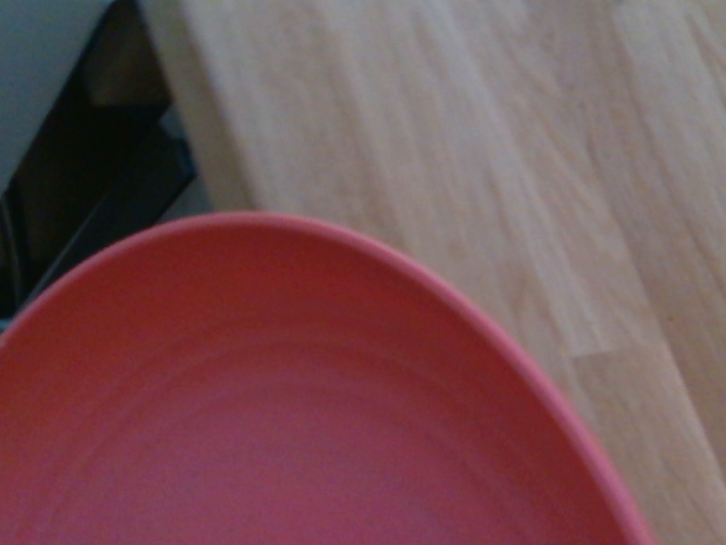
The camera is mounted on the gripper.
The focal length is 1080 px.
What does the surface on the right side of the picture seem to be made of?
It seems to be made of light-coloured wood.
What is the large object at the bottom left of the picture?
It is a round red dish, like a plate or shallow bowl.
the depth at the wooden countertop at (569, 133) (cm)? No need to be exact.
approx. 40 cm
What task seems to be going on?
Possibly handling a dish
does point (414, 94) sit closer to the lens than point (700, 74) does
yep
